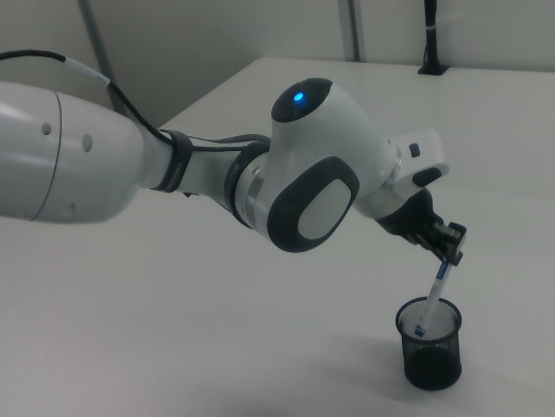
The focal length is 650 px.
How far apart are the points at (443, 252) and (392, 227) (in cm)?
10.8
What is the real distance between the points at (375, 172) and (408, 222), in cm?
9.9
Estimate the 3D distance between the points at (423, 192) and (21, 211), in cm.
44.4
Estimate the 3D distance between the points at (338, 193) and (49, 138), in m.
0.282
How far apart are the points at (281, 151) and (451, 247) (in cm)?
27.6
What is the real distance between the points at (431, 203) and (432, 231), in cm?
3.5
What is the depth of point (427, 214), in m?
0.785
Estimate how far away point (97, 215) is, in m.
0.535
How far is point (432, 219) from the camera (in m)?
0.793
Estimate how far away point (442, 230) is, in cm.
79.9
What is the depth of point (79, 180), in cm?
50.4
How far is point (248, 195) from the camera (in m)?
0.681
